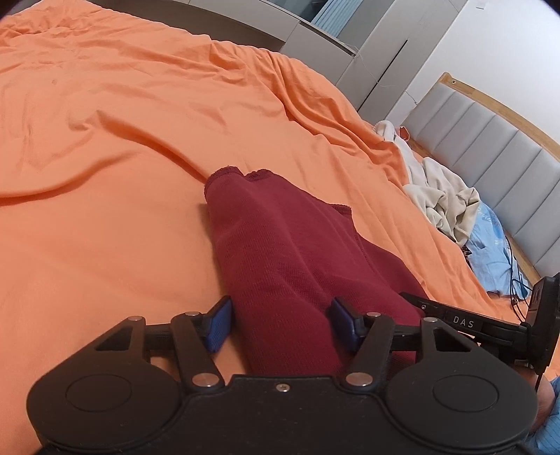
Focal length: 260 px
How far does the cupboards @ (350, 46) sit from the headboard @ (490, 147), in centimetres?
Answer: about 124.7cm
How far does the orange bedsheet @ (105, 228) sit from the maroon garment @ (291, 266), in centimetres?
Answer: about 13.7cm
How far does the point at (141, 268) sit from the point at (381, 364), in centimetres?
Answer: about 14.8cm
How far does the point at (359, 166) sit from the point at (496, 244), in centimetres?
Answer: about 47.2cm
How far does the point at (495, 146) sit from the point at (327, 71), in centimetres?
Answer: about 117.3cm
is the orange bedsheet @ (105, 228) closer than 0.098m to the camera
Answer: no
